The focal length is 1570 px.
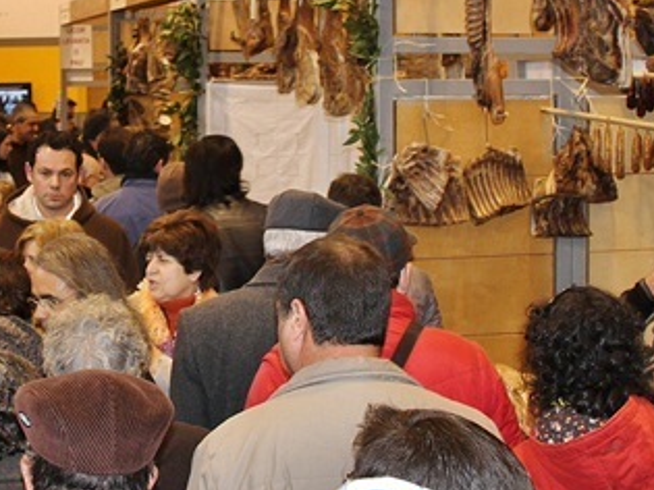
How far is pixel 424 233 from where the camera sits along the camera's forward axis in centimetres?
681

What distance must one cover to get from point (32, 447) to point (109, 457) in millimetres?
113

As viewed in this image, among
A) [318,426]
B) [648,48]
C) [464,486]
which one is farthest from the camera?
[648,48]

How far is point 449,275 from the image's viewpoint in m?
6.91

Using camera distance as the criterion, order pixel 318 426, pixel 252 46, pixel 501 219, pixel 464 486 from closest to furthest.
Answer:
1. pixel 464 486
2. pixel 318 426
3. pixel 501 219
4. pixel 252 46

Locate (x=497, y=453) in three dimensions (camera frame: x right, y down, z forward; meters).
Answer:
(0.24, 0.30, 2.31)

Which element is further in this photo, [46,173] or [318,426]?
[46,173]

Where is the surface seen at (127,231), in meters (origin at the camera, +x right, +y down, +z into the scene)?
(-0.87, -0.06, 6.81)

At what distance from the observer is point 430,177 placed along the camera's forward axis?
6.43 meters

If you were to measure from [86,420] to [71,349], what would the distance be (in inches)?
37.7

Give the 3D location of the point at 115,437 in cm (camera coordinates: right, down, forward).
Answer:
(-30, 27, 222)

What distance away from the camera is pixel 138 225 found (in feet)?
22.5

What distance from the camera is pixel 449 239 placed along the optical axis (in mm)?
6861

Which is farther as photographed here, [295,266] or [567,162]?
[567,162]

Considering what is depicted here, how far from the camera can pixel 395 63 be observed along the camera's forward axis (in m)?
6.72

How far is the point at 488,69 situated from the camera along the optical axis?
6395 millimetres

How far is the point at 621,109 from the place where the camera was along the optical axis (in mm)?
6969

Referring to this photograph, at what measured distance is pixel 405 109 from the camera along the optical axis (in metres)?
6.69

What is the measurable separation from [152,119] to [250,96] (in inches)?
108

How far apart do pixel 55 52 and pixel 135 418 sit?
21643mm

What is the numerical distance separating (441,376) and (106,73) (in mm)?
10161

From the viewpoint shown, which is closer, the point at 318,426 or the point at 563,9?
the point at 318,426

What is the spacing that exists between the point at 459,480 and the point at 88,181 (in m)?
6.31
